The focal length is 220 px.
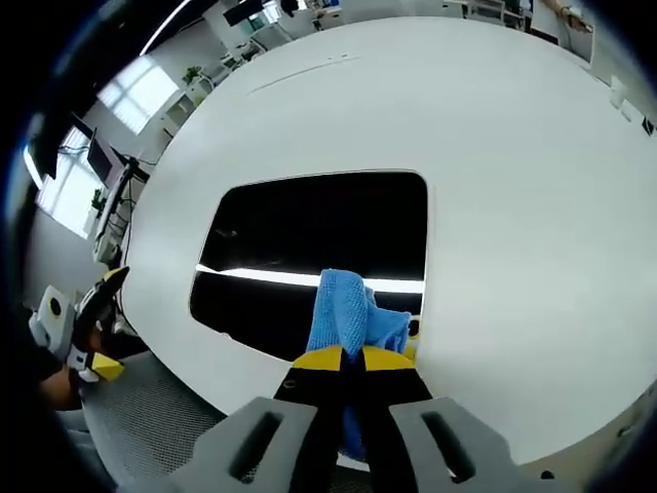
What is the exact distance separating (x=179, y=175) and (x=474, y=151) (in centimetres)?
45.6

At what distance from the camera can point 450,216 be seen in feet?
0.449

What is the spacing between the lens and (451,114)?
0.168 metres

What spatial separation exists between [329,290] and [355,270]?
2.9cm

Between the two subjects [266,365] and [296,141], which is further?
[296,141]

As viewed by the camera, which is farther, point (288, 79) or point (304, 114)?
point (288, 79)

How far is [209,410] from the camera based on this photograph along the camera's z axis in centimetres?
13.9

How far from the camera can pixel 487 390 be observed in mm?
91

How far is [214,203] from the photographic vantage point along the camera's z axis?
0.742 feet

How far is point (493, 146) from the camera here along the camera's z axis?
143 mm

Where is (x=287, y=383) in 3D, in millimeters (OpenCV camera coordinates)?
(-20, 51, 70)

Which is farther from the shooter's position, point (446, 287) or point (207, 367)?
point (207, 367)

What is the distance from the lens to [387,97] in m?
0.203

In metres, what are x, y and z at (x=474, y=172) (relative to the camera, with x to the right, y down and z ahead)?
(0.109, -0.063, 0.141)

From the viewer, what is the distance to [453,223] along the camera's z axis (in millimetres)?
134

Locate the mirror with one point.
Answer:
[308, 247]

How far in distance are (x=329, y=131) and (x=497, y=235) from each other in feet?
0.614

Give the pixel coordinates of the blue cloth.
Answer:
(349, 318)
